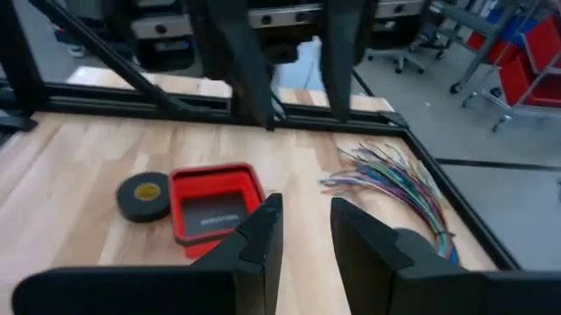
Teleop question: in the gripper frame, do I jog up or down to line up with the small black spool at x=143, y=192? Down
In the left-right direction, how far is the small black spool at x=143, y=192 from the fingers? 7.7 inches to the left
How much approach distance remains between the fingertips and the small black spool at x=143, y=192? 9.5 inches
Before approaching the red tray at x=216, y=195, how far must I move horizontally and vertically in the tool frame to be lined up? 4.1 inches to the left, 5.4 inches down
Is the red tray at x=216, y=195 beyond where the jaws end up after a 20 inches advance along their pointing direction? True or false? False
